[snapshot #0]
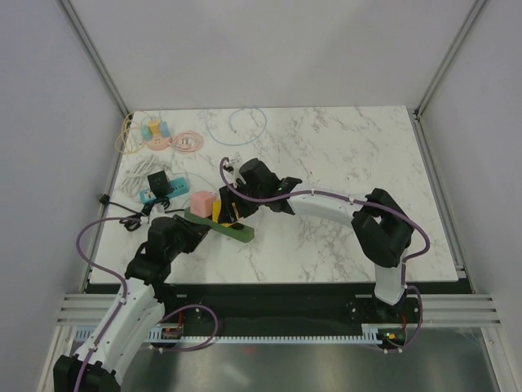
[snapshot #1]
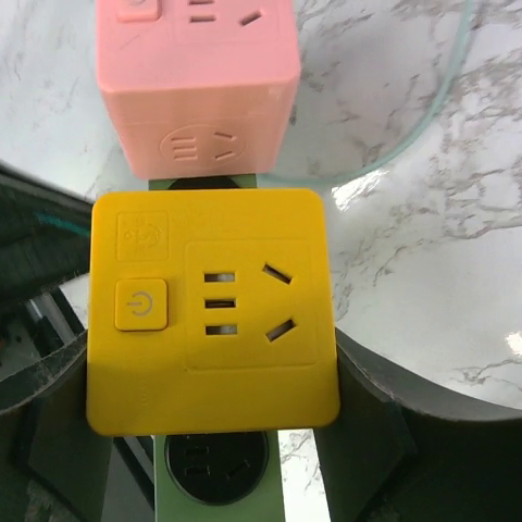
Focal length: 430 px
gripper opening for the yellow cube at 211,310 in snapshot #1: 6 centimeters
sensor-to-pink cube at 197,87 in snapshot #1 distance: 11 centimeters
